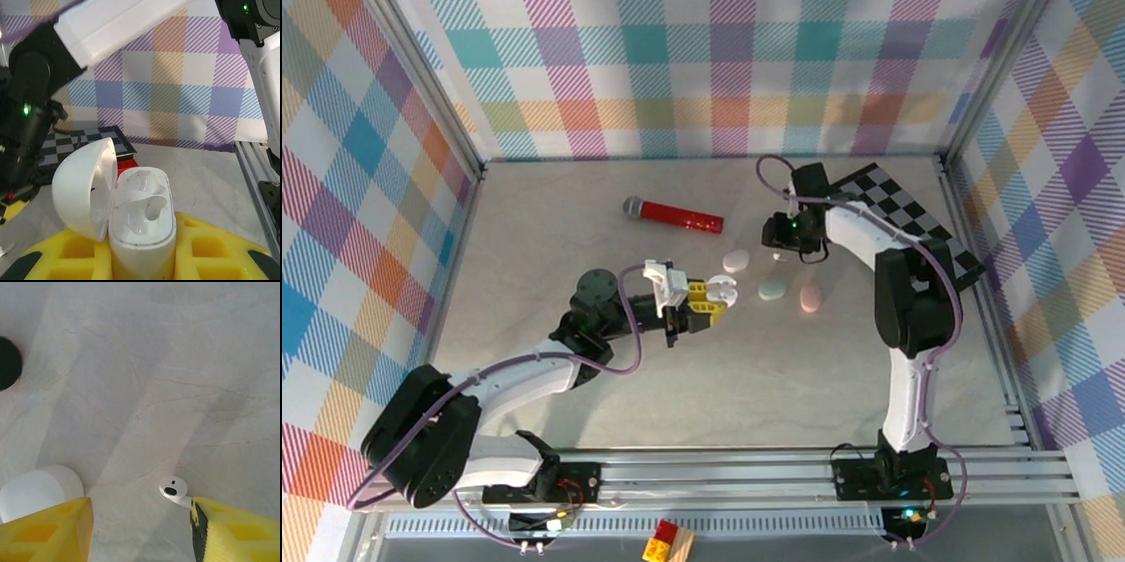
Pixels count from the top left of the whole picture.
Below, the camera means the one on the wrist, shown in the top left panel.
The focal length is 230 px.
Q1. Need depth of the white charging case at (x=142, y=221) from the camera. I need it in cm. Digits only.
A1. 7

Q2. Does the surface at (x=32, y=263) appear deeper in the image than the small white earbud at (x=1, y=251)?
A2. No

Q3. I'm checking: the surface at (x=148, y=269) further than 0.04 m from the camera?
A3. Yes

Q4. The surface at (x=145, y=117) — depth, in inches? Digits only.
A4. 29

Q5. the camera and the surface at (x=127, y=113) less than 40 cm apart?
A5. No

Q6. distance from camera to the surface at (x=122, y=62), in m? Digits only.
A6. 0.67

